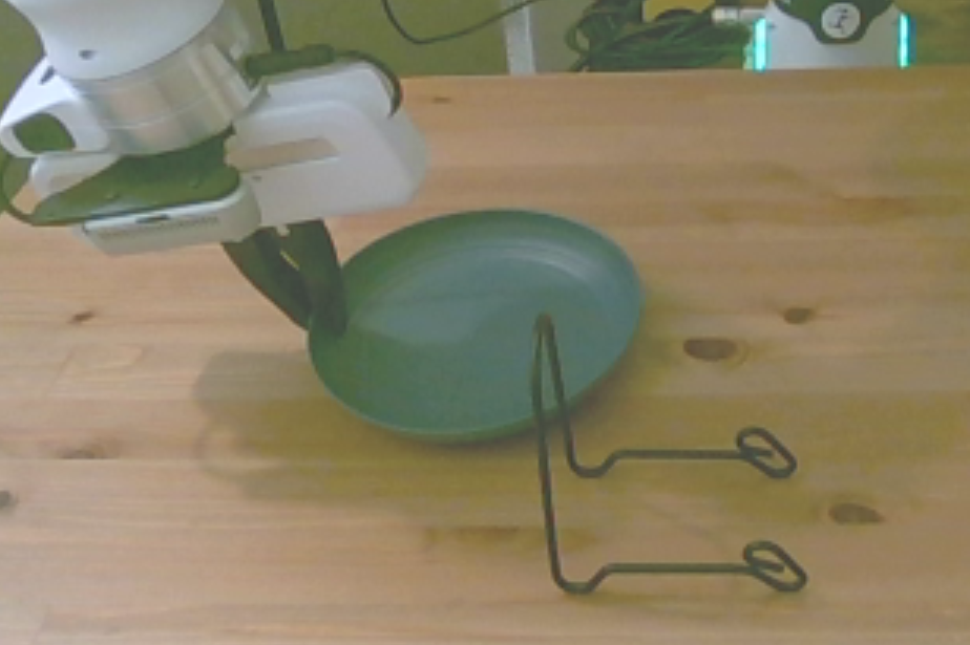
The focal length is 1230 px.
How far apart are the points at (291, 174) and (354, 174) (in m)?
0.033
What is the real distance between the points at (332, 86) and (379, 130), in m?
0.031
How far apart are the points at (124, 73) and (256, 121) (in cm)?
6.7
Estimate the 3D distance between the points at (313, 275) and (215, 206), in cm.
7.1
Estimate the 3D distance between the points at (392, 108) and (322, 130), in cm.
3.8
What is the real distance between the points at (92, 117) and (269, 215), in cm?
10.4
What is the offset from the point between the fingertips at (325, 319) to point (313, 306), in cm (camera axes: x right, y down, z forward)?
-0.1, -1.0, -2.4
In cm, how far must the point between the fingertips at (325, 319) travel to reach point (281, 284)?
4.5
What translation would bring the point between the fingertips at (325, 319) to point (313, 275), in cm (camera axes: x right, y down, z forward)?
0.4, -3.0, -4.3
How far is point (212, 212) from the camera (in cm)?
64.3
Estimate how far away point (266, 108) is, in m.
0.593
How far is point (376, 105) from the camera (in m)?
0.604
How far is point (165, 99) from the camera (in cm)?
56.3
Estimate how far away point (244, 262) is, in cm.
67.9
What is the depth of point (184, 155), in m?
0.598
